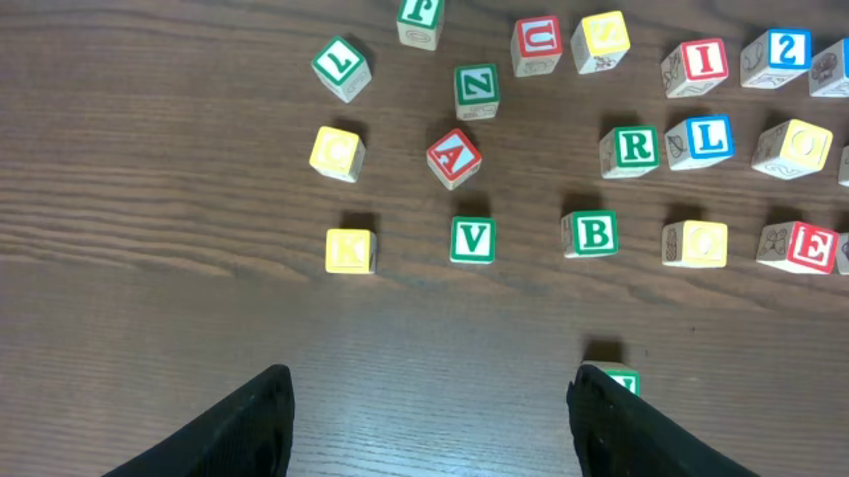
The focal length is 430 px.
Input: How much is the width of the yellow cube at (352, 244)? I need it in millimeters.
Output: 33
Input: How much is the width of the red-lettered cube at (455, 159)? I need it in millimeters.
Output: 33
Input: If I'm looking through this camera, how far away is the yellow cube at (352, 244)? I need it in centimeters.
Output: 30.0
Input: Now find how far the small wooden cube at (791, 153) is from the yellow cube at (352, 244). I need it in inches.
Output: 12.2
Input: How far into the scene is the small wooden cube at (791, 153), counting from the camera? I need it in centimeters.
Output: 29.4
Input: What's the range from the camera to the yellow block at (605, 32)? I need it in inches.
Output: 12.1
